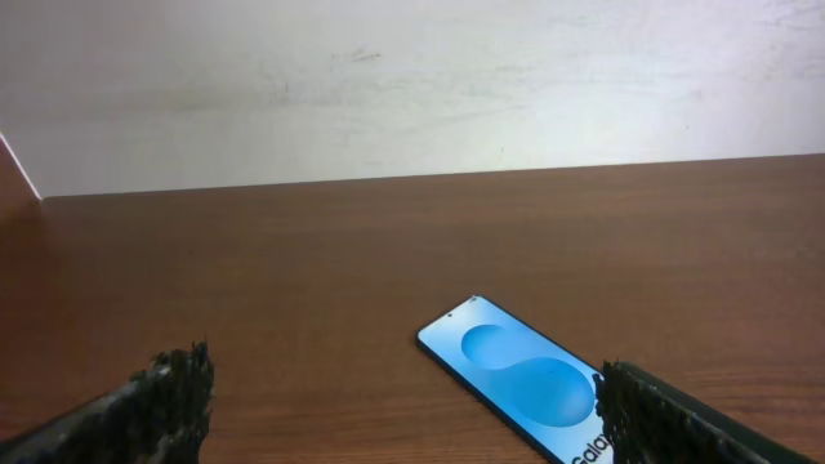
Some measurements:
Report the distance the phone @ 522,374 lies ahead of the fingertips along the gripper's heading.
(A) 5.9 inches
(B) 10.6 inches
A
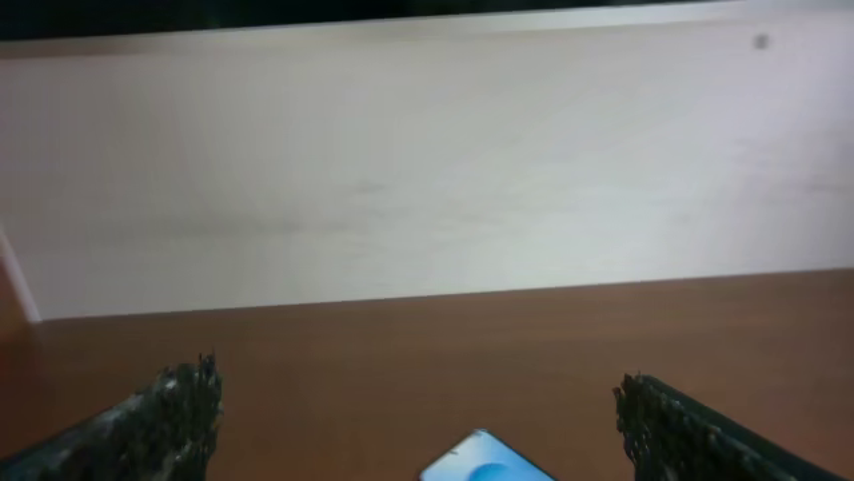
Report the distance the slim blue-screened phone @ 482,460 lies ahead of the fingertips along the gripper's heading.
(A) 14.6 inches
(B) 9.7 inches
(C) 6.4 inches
C
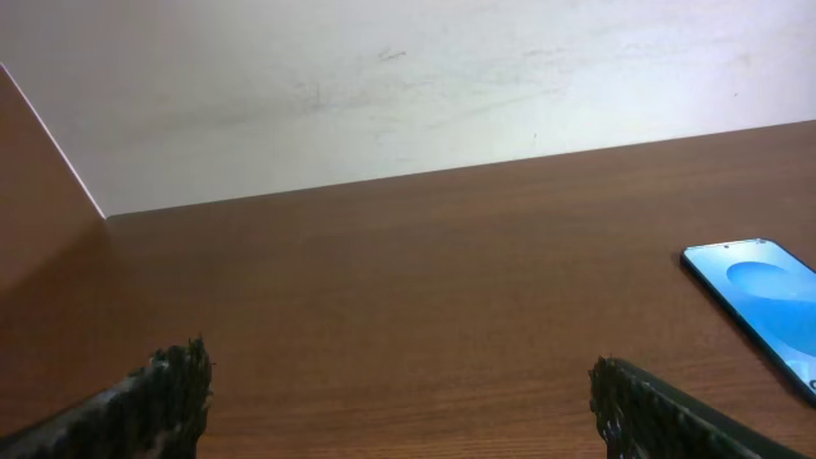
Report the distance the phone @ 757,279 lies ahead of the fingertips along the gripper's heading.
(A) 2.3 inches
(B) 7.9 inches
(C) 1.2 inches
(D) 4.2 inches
B
